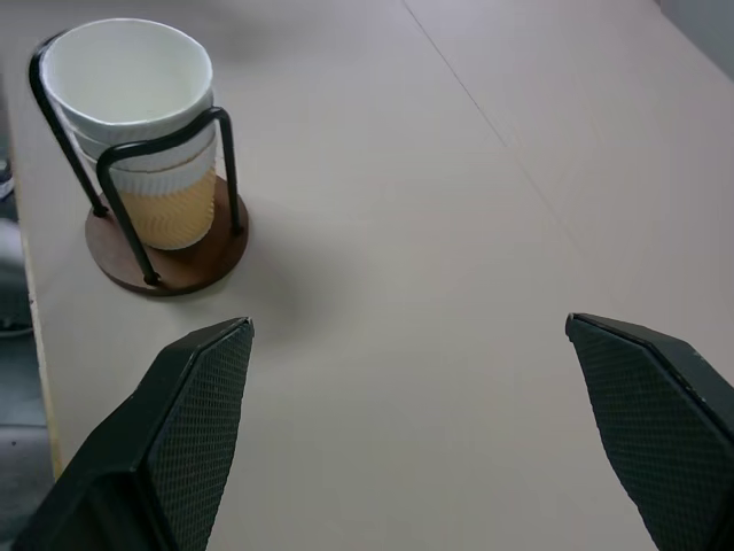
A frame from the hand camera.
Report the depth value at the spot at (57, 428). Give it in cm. 24.8 cm
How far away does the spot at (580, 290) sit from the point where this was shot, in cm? 36.9 cm
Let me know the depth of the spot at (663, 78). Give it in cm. 54.1 cm
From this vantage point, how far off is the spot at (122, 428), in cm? 6.2 cm
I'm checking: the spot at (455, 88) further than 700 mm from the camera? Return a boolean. false
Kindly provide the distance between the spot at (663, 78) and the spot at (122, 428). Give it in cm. 67.7 cm
